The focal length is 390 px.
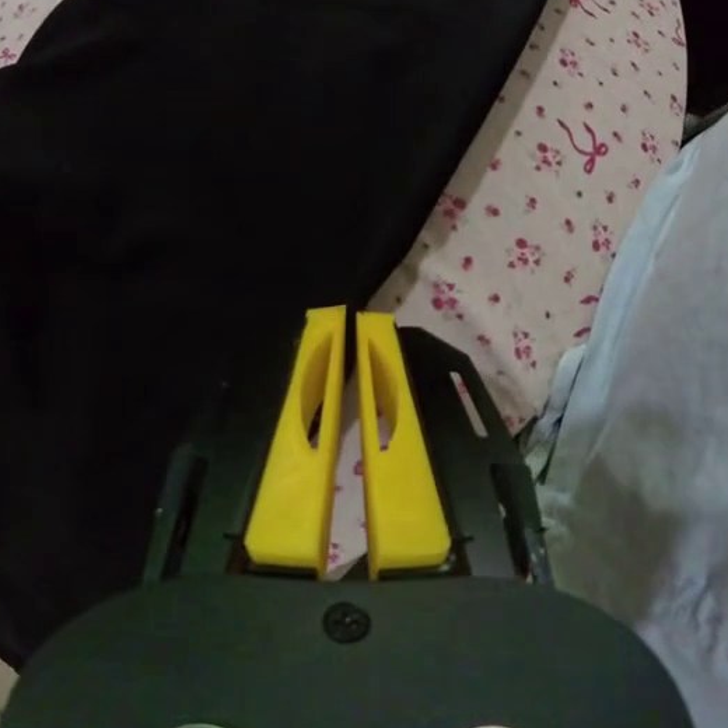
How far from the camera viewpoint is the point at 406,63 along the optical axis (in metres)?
0.19

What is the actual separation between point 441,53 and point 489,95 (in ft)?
0.13

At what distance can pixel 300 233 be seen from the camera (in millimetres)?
200

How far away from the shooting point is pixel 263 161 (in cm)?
19.2

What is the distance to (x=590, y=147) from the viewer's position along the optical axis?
0.20 metres

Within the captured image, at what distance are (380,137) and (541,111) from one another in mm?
109

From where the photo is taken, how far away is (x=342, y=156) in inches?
7.63

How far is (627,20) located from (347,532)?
1.386 ft

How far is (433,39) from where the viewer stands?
183mm

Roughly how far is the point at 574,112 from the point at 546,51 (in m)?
0.05

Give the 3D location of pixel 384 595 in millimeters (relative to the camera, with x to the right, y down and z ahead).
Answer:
(3, 35, 54)

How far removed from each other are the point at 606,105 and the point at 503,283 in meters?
0.15

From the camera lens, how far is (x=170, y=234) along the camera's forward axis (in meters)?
0.20

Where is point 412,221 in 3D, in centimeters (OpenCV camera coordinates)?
(2.7, -7.7, 20.6)

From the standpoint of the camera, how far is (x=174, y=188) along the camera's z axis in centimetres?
19.1

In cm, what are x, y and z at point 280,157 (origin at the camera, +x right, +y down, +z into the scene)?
(-4.5, -11.1, 19.2)

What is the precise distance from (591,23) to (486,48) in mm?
108

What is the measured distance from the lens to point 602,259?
21.3 centimetres
